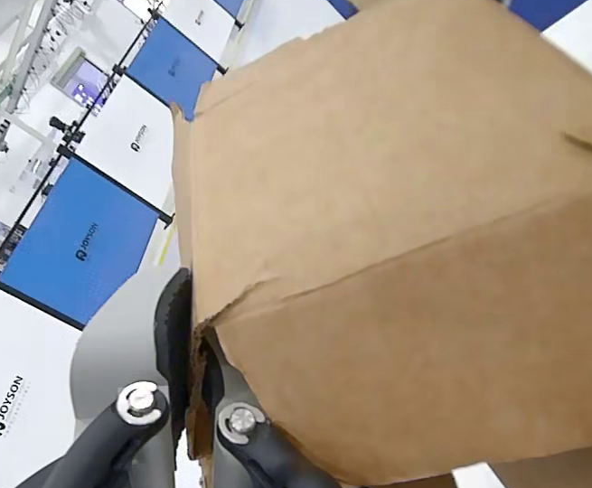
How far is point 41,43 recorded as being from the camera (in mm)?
7619

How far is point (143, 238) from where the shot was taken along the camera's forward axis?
3.636 m

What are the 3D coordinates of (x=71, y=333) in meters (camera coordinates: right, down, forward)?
(-1.541, 0.601, 2.736)

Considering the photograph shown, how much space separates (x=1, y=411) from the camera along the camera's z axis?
216.8 centimetres

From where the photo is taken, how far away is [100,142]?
3.806 metres

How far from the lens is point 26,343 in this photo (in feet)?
8.128

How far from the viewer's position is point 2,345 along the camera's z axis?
2.366 metres

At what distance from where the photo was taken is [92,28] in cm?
773.6

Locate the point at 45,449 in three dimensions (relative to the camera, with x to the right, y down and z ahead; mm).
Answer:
(-1493, 1241, 2237)

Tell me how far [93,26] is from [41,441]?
7835 millimetres

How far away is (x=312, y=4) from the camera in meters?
4.116

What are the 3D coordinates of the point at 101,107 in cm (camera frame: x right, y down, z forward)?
(-181.5, -132.8, 400.3)

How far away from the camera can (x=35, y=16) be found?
751.5 centimetres
